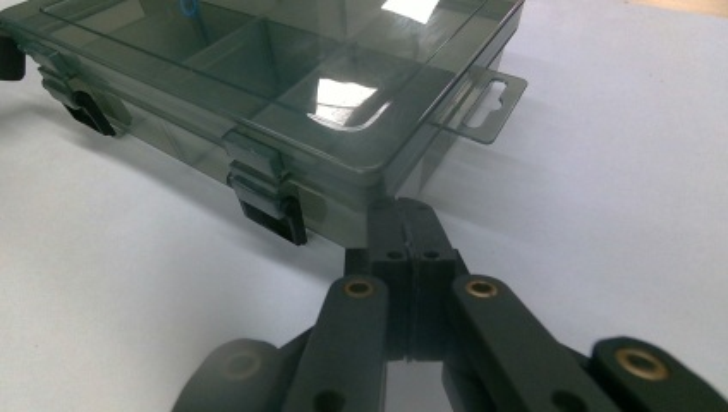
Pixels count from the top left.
### Of the point at [562, 55] and the point at [701, 342], which sits deeper in the scene?
The point at [562, 55].

### How far off is the latch located at [270, 210] from whoever took this picture (mm)?
122 millimeters.

### Find the depth of the point at [673, 121]. Measure in mm.
175 millimeters.

### Estimate how far from the lens the point at [268, 151] is. Measure in mm.
108 millimeters.

### What's the distance to the point at [478, 217] from the camera position (mm)?
144 millimeters.

### In this image, is the point at [24, 31] over 100 millimeters away from the camera?
Yep.

### Estimate the distance between the camera and the point at [196, 351]. Measure in mm.
116 millimeters.

